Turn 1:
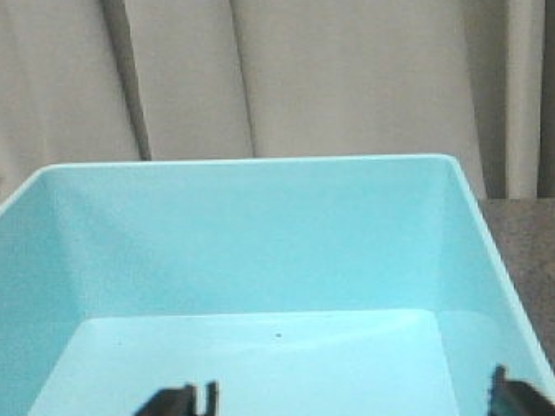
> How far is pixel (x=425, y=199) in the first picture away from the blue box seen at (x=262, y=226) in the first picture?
About 9.7 cm
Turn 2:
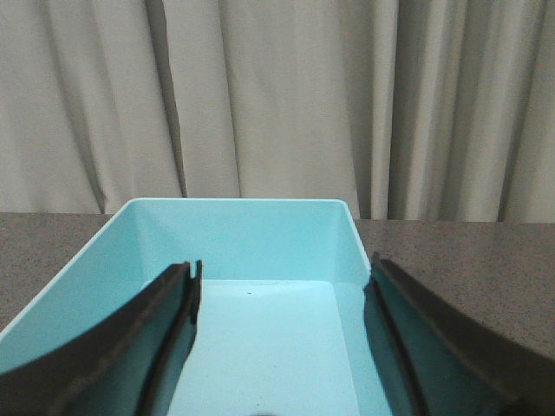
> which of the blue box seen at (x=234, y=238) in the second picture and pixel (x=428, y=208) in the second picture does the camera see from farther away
Pixel (x=428, y=208) in the second picture
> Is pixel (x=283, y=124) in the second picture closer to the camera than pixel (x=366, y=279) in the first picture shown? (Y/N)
N
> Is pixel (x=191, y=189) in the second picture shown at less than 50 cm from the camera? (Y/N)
N
